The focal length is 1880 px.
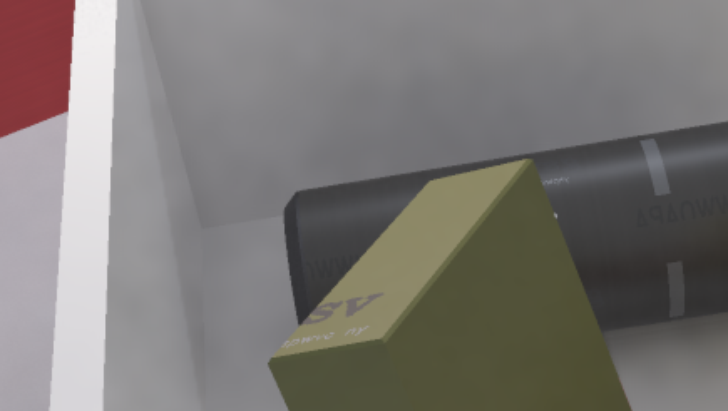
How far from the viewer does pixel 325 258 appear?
19.98 inches

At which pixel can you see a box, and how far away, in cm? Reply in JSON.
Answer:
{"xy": [464, 380], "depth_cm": 38.5}

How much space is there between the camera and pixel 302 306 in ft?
1.672

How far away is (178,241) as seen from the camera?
1.764 feet

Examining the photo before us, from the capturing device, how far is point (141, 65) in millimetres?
519

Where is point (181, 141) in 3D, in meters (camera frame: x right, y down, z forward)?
(-0.056, -0.020, 0.573)

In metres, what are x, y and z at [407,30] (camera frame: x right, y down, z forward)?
(0.013, -0.052, 0.553)

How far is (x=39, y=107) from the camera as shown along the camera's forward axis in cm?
93.2

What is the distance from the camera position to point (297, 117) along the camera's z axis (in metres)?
0.571

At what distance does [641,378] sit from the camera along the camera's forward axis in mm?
525

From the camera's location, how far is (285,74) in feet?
1.835

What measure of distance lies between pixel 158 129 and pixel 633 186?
5.30 inches
